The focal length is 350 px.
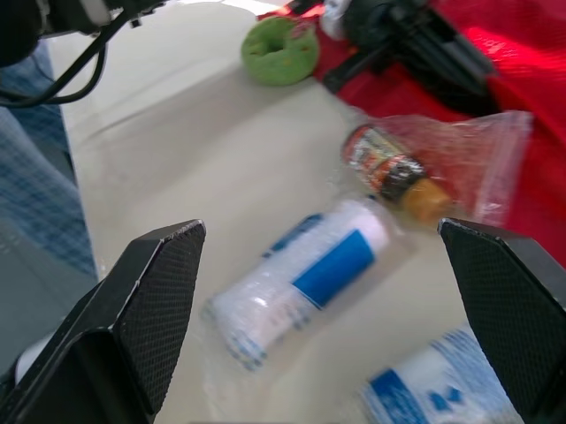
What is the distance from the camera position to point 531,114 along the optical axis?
0.579 feet

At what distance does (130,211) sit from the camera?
22.8cm

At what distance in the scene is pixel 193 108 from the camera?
274 mm

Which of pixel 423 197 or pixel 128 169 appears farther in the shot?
pixel 128 169

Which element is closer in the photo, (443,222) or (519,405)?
(519,405)

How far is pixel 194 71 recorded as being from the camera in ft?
0.99

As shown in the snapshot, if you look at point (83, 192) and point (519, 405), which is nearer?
point (519, 405)

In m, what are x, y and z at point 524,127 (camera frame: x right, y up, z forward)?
(0.121, 0.043, 0.173)

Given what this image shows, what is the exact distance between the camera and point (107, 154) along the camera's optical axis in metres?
0.27

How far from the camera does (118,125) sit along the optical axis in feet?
0.93

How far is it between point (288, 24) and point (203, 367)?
0.26m

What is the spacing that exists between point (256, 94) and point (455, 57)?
0.453 ft

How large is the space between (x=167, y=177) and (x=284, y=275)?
0.12m

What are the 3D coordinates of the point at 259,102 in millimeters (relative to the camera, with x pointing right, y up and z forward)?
(-19, 83, 259)

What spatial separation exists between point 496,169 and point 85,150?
0.953ft

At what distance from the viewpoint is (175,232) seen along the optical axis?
0.08m

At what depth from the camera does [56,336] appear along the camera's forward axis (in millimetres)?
57
